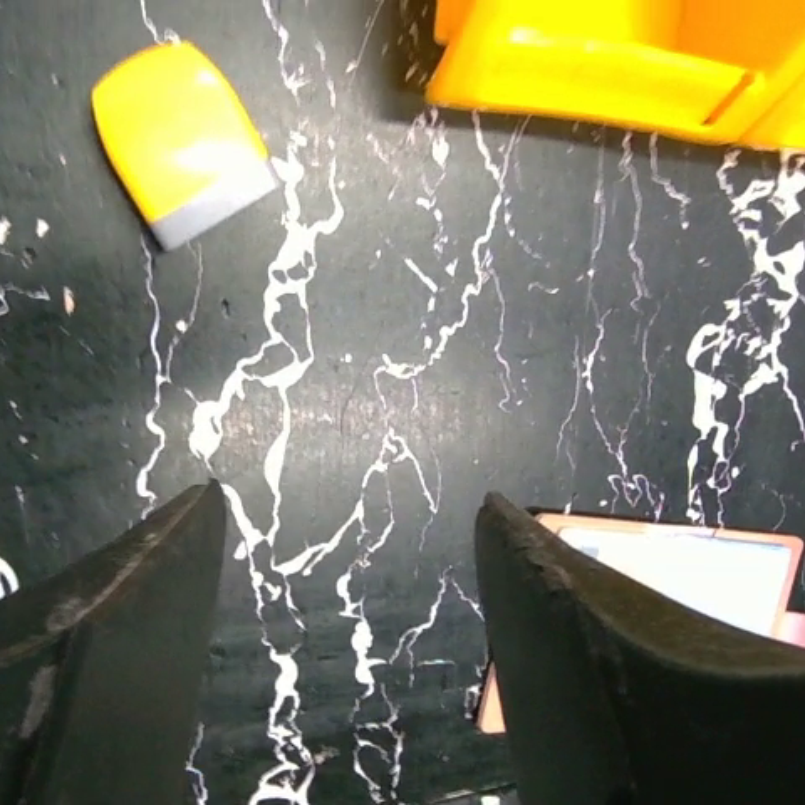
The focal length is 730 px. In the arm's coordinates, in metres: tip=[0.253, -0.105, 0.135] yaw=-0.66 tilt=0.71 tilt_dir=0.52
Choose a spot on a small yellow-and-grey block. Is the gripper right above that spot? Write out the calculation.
Small yellow-and-grey block: at (181, 143)
Where the gripper would land: (245, 384)
Error right in the picture ~ -0.021 m
Error up in the picture ~ 0.079 m
Picture right, in the arm's axes = (cos(yaw), sin(yaw)) = (cos(-0.66), sin(-0.66)) = (0.790, -0.613)
Picture up, in the arm's axes = (-sin(yaw), cos(yaw)) = (0.613, 0.790)
Move = error right * picture right + error up * picture up = -0.021 * (0.790, -0.613) + 0.079 * (0.613, 0.790) = (0.032, 0.075) m
New position = tip + move = (0.253, -0.105) + (0.032, 0.075) = (0.285, -0.030) m
Distance to move = sqrt(0.032**2 + 0.075**2) = 0.082 m
Lined up (within 0.02 m)? 0.082 >= 0.02, so no
